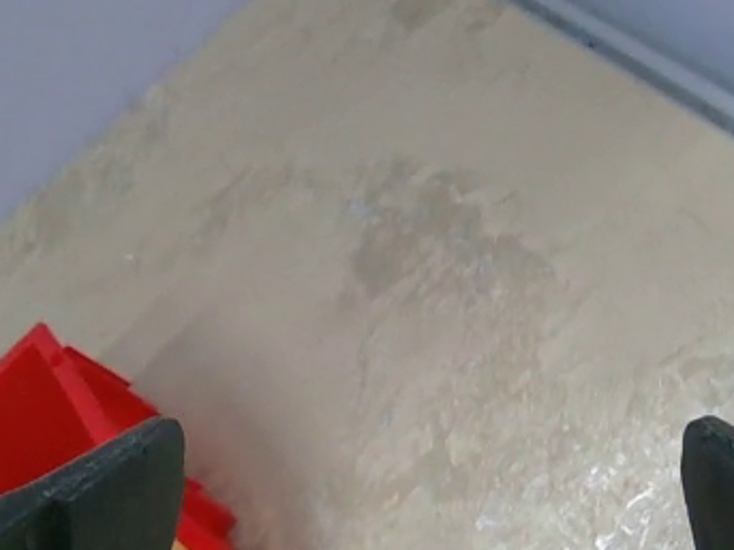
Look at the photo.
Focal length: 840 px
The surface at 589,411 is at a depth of 36.5 cm.
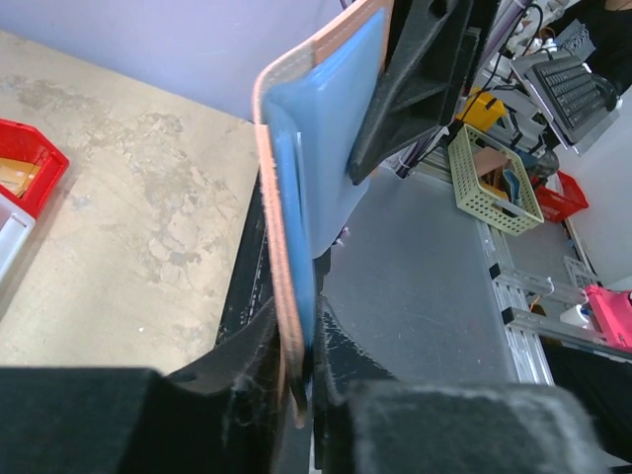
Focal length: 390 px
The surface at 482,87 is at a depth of 82.0 cm.
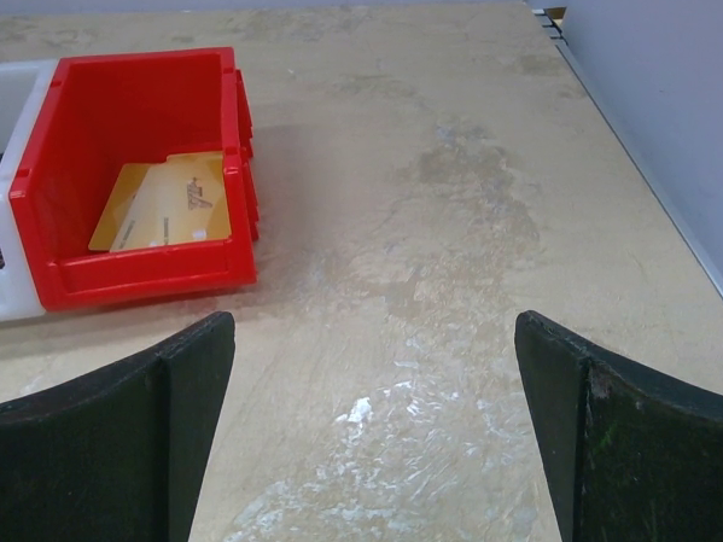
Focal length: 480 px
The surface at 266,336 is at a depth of 29.3 cm.
